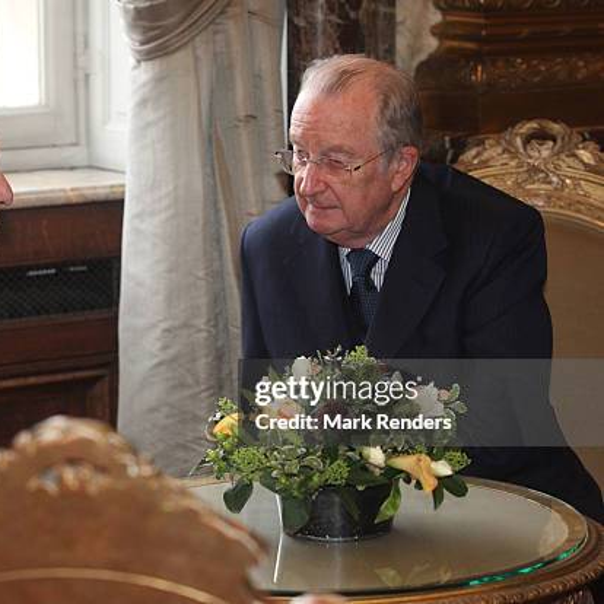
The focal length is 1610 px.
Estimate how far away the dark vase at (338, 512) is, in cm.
237.5
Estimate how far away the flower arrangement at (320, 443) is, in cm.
233.8
